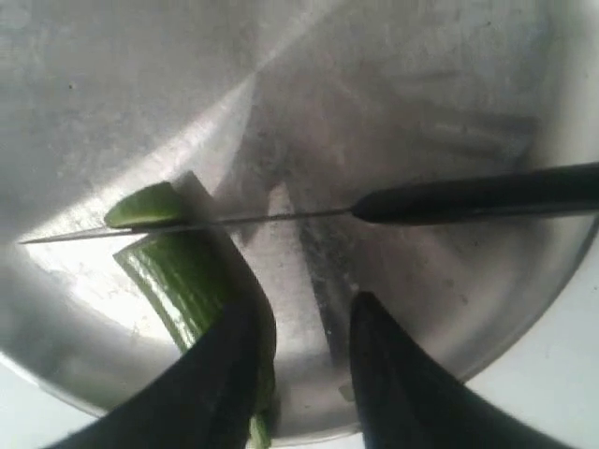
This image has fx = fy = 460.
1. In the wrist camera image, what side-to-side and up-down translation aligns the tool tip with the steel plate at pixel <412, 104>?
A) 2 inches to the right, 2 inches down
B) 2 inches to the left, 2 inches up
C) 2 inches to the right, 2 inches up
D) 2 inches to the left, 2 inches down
C)
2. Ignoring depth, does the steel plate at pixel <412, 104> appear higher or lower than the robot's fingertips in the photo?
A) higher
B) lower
A)
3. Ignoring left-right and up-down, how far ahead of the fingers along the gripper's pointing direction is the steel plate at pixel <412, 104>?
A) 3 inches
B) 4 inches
A)
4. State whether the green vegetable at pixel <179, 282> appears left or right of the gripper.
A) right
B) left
B)
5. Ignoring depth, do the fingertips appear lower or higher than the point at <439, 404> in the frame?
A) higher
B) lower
A)
